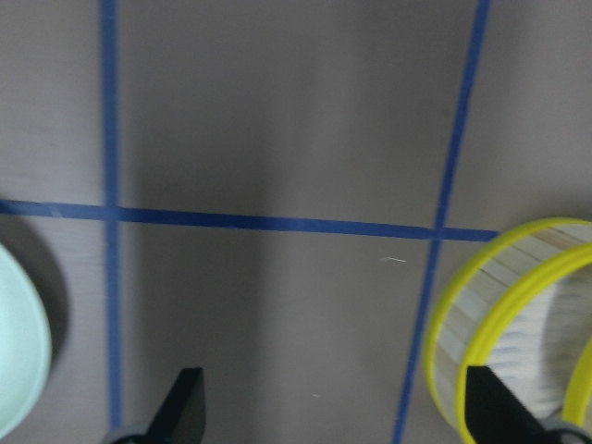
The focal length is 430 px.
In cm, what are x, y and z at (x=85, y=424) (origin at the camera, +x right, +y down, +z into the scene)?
(-16.6, 15.8, 33.1)

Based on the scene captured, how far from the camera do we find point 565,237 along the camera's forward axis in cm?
32.2

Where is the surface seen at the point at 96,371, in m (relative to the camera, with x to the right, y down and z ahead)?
(-0.152, 0.113, 0.320)

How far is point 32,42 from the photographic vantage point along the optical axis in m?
0.254

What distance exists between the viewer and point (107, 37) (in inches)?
10.26

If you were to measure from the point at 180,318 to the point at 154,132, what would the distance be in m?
0.137

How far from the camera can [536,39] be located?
311 mm

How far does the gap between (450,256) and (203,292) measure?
0.649ft

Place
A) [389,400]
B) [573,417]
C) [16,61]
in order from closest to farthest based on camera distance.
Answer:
[16,61] → [573,417] → [389,400]

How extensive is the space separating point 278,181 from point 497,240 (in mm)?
185

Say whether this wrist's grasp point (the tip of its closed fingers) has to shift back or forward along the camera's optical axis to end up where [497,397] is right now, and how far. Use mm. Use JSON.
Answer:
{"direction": "back", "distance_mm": 37}

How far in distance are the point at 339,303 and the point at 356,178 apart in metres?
0.102

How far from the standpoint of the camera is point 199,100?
28.1 cm

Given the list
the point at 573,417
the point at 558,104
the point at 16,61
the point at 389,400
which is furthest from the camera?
the point at 389,400

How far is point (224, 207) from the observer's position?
303 millimetres

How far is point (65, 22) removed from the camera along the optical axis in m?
0.254

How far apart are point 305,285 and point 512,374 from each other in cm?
18.0

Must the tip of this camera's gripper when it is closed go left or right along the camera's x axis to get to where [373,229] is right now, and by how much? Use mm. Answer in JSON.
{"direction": "right", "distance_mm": 44}

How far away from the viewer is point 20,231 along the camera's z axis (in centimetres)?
28.2

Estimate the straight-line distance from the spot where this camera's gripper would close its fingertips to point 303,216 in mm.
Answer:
168

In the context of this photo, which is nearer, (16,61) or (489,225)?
(16,61)

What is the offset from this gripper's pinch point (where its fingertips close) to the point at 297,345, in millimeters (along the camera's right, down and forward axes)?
(-14, 42, 185)

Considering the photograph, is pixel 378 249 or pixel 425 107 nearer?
pixel 425 107

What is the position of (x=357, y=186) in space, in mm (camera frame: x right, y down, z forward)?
(43, -26, 317)

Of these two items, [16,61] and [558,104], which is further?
[558,104]

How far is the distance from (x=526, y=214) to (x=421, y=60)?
0.156m

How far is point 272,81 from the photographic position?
286 millimetres
